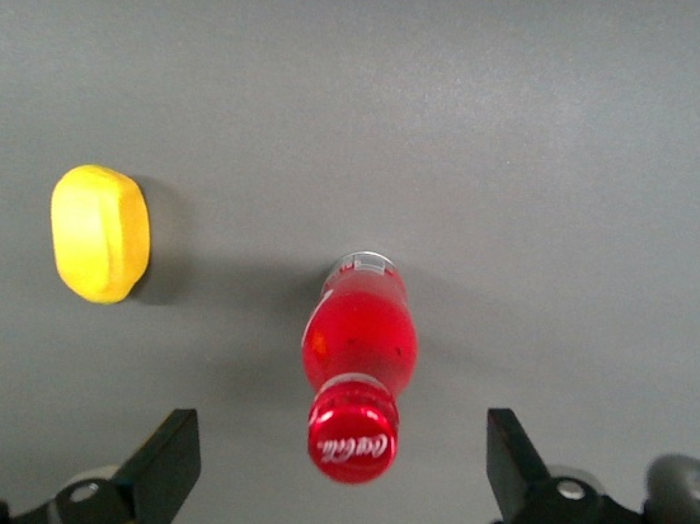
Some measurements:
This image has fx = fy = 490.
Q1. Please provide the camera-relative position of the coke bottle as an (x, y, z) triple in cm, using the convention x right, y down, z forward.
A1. (-0.2, 3.5, 17.3)

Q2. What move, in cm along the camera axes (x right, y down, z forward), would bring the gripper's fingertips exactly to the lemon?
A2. (-13.7, -6.2, 11.2)

